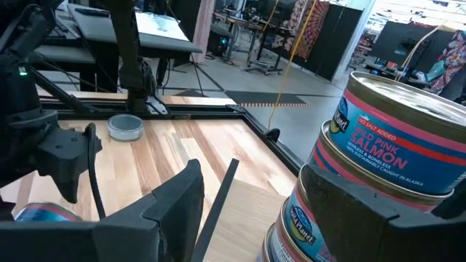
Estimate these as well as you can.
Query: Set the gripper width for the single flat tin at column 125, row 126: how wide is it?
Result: 8.4 cm
